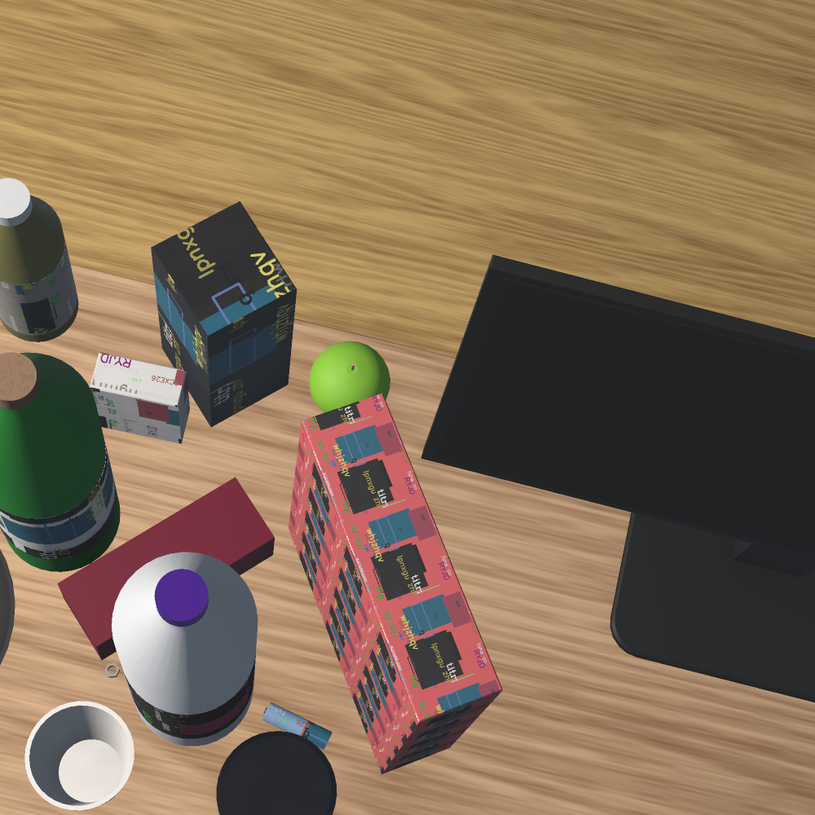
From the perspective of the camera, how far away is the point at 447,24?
2.543m

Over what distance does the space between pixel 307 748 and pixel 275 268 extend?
1.122 ft

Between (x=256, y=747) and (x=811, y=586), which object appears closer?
(x=256, y=747)

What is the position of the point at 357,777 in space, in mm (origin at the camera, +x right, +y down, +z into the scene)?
(-37, 269, 1245)

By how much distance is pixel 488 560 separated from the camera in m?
1.307

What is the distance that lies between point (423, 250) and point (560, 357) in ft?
4.742

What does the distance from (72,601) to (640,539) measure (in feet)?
1.413

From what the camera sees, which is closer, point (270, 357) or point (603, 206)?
point (270, 357)

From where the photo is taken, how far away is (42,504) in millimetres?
1097

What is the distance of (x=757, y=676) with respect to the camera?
1.288 meters

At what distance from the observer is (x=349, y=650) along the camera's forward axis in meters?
1.193

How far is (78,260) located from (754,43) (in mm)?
1062

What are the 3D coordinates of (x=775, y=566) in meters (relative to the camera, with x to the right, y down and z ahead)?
(0.281, 0.121, 1.303)

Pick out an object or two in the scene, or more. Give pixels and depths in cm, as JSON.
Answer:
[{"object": "box", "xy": [386, 586], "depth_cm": 102.2}]

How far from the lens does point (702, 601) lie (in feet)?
4.274

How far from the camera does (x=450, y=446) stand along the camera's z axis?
118.7 cm

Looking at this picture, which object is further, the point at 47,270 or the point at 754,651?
the point at 754,651

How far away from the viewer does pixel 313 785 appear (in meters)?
1.206
